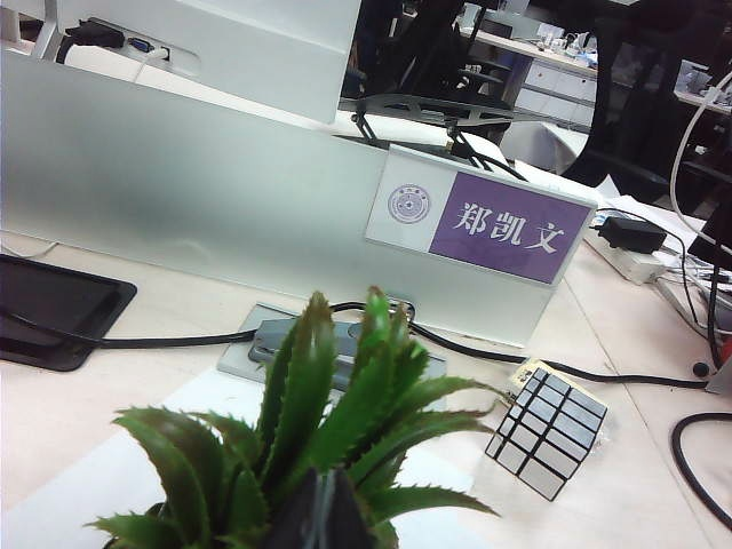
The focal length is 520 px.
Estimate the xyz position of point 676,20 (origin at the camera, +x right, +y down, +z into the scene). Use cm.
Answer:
(100.7, -83.8, 172.5)

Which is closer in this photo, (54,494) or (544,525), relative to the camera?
(54,494)

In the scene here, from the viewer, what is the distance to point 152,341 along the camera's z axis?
40.0 centimetres

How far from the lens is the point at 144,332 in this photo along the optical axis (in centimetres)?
41.5

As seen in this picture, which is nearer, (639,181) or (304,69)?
(304,69)

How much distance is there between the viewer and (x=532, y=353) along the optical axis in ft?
1.72

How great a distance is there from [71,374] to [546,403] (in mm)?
335

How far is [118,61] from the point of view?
538 mm

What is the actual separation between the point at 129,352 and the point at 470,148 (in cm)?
55.0

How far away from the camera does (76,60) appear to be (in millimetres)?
515

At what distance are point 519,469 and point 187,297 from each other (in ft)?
1.02

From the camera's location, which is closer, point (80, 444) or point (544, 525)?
point (80, 444)

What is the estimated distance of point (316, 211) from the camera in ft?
1.49

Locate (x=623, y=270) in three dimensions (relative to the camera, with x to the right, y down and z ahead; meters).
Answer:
(0.356, -0.003, 0.741)

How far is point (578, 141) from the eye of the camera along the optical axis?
349.8cm

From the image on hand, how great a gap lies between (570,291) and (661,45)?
157.7 centimetres

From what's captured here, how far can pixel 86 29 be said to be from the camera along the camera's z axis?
1.699 ft
